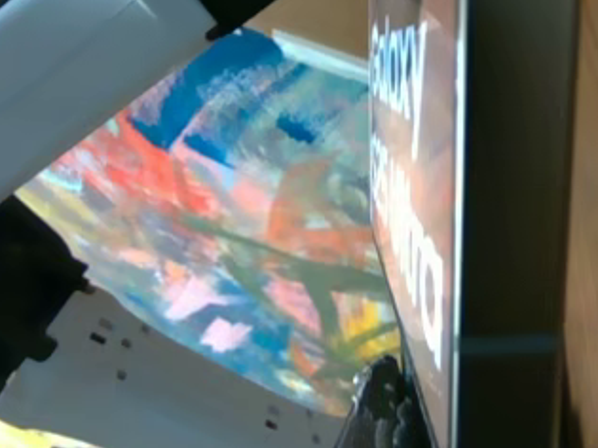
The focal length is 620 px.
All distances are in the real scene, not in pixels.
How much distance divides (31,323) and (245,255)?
847mm

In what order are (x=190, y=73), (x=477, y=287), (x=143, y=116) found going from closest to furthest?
(x=477, y=287) < (x=190, y=73) < (x=143, y=116)

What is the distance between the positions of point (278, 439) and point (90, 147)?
814 mm

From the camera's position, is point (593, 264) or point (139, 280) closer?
point (593, 264)

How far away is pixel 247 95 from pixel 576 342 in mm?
608

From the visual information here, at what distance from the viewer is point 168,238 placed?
3.893 ft

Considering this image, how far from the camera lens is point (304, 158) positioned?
983 millimetres

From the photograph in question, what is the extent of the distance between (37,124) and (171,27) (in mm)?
70

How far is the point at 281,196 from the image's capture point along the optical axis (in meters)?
1.052

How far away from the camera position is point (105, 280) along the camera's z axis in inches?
51.66

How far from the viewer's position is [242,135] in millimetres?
977

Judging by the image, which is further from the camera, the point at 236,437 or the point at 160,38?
the point at 236,437

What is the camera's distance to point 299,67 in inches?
34.08

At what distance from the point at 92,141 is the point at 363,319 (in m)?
0.591

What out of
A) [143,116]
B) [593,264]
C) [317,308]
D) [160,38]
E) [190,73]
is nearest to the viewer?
[160,38]

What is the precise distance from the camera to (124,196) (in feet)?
3.715

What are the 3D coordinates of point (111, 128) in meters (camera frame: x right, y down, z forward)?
(-0.290, -0.153, 1.027)

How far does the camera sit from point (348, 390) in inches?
56.25

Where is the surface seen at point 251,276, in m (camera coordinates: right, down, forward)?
(-0.084, 0.097, 1.215)

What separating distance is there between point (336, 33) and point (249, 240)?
46.2 cm

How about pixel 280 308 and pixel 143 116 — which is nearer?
pixel 143 116

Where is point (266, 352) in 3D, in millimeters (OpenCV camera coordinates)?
(-62, 274, 1385)

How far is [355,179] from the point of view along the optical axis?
988 mm
